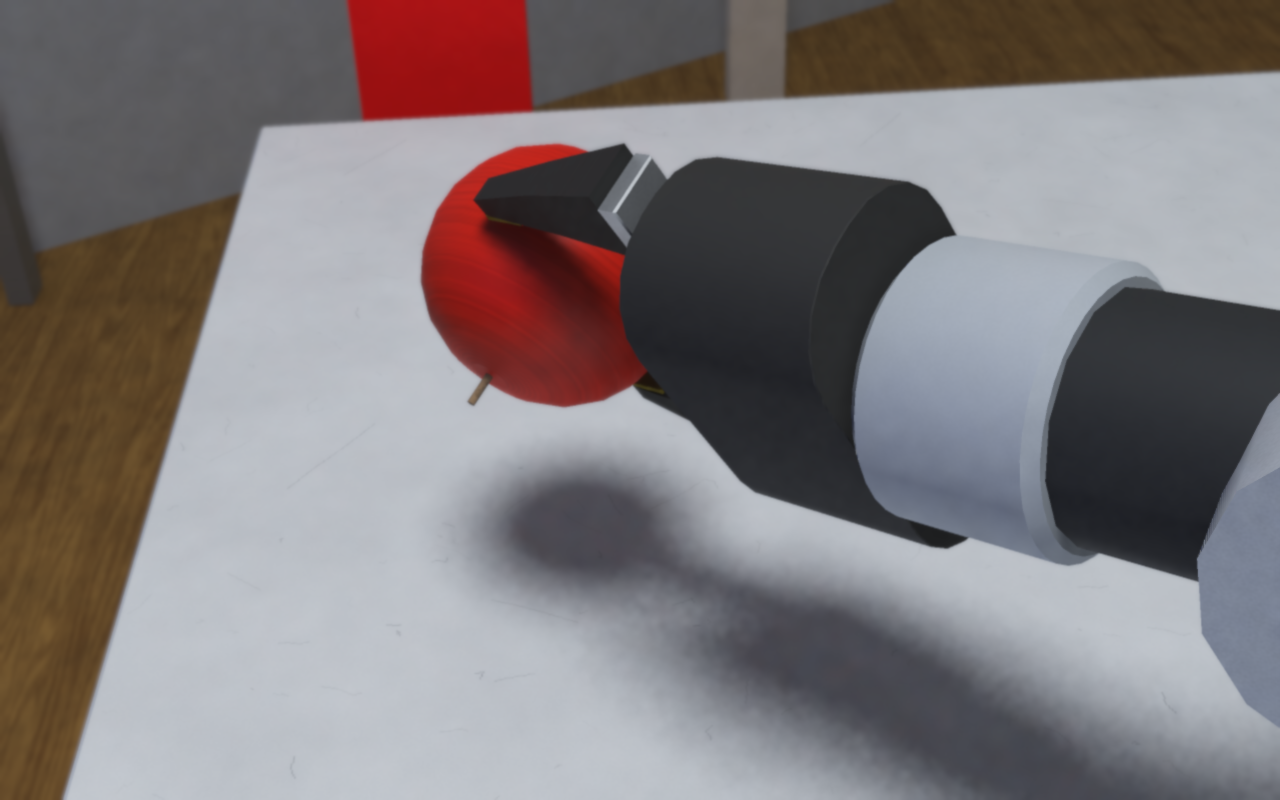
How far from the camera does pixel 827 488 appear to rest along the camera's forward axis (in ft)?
1.307

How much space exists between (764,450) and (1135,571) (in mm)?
211

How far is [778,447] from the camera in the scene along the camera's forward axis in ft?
1.285

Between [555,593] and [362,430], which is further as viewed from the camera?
[362,430]

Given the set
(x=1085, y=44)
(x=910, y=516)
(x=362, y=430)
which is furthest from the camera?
(x=1085, y=44)

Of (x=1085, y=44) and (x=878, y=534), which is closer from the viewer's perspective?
(x=878, y=534)

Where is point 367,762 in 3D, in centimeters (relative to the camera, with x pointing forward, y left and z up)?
(48.4, 8.3, -11.1)

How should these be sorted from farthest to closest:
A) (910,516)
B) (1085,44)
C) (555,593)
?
(1085,44) → (555,593) → (910,516)

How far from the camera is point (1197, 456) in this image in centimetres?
30.6

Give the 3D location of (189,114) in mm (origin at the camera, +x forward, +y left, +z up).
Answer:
(2707, 771, 489)

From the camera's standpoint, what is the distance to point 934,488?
34.9cm

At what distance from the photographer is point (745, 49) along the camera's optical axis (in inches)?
118.15

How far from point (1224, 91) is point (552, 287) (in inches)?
23.32

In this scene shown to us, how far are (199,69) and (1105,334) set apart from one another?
2559 mm

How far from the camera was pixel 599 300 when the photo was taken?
0.438m

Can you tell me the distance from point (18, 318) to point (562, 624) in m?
2.174

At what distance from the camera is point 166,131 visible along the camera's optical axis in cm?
269.7

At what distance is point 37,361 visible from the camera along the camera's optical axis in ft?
7.783

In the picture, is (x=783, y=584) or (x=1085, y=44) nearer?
(x=783, y=584)

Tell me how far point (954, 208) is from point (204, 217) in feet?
7.169

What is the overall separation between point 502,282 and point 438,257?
0.084ft

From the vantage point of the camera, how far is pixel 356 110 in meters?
2.890

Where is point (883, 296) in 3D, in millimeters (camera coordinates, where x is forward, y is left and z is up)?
(359, -55, 23)
